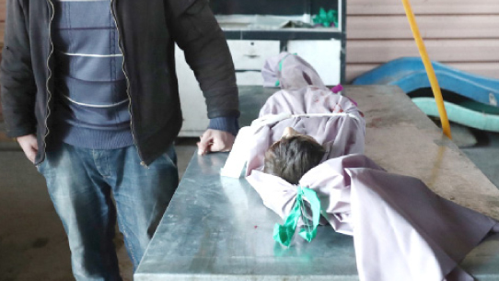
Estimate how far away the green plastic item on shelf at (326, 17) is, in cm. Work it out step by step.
Endpoints: (311, 18), (337, 18)
Physical span: about 19.0 cm
Apparent span = 337 - 311 = 26 px
Focal length: about 570 px
Distance = focal length * physical span / apparent span = 570 * 19.0 / 26 = 416.5 cm
